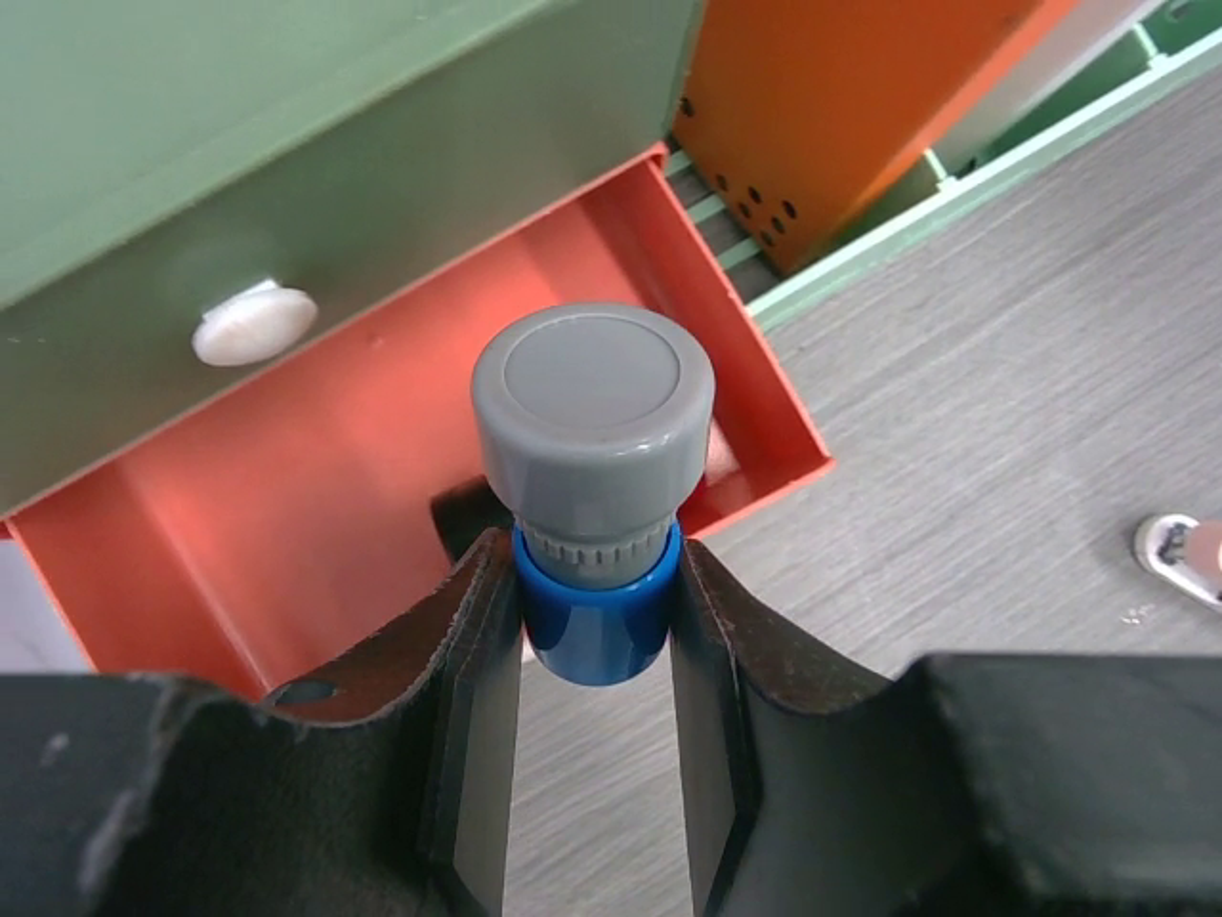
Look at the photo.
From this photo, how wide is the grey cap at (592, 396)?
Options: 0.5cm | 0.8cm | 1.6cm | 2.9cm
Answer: 2.9cm
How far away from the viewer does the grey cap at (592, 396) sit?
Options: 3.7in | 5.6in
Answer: 3.7in
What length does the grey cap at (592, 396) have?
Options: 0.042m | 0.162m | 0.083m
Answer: 0.042m
